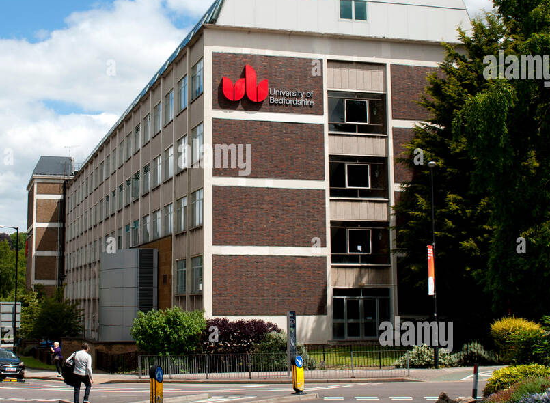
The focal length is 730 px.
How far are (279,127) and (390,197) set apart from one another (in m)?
7.45

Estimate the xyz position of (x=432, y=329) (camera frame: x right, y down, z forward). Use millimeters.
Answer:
(7885, 6457, 37740)

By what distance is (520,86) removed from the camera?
41.2 ft

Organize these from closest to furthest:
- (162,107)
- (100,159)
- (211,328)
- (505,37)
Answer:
(505,37), (211,328), (162,107), (100,159)

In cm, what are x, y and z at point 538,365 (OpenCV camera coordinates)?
(570, 355, 1644)

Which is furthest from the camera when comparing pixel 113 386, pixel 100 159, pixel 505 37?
pixel 100 159

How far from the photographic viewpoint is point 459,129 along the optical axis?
44.8ft

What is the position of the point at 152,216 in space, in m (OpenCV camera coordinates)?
(-8.27, 0.99, 48.60)

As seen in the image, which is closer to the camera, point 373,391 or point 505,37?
point 505,37

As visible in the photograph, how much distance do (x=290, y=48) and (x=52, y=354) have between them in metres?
25.8

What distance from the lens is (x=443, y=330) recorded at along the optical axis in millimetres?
38010

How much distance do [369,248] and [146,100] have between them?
20.7 meters

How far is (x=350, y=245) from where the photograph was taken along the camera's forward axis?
40084 mm

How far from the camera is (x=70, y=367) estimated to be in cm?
1862

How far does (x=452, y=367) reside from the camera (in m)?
34.5

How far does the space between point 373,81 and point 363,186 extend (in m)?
5.92

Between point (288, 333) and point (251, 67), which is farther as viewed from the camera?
point (251, 67)

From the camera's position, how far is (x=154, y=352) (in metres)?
34.7

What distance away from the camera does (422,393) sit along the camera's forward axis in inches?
930

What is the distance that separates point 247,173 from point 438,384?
1515 centimetres

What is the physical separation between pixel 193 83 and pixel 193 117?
6.62ft

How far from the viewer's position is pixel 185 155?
41.2 meters
